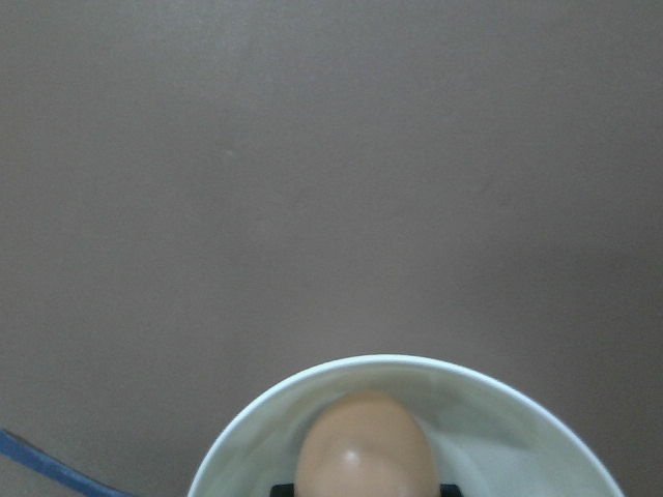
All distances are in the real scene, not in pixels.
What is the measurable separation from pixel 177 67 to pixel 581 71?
0.15 m

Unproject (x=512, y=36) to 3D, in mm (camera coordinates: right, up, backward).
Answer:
(63, 75, -168)

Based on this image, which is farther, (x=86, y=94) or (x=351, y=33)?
(x=86, y=94)

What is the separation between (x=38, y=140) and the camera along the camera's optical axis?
0.20 metres

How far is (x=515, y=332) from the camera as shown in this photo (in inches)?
6.43

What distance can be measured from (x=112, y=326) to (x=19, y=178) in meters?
0.08

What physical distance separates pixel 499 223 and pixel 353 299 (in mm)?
57

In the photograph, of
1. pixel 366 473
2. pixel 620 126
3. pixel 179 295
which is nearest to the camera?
pixel 366 473

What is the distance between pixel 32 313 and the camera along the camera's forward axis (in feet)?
0.65

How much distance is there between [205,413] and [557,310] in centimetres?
13.2

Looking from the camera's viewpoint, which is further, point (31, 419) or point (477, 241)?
point (31, 419)

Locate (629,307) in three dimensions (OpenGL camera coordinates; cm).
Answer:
(9.7, -1.8, -15.7)

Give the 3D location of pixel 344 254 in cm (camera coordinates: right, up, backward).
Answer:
(0.5, -0.1, -17.5)

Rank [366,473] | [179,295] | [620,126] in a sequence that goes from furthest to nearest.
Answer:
[179,295] > [620,126] > [366,473]

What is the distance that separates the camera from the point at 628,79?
6.30 inches

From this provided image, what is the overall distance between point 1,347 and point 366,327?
0.15 meters

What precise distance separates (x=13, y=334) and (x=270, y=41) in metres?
0.16

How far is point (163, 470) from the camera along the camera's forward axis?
18.5cm

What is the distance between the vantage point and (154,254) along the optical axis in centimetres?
19.0

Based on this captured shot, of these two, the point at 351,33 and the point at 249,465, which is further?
the point at 351,33

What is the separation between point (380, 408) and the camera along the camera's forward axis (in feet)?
0.49

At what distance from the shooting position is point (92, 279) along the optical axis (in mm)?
195

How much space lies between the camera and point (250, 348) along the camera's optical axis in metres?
0.18
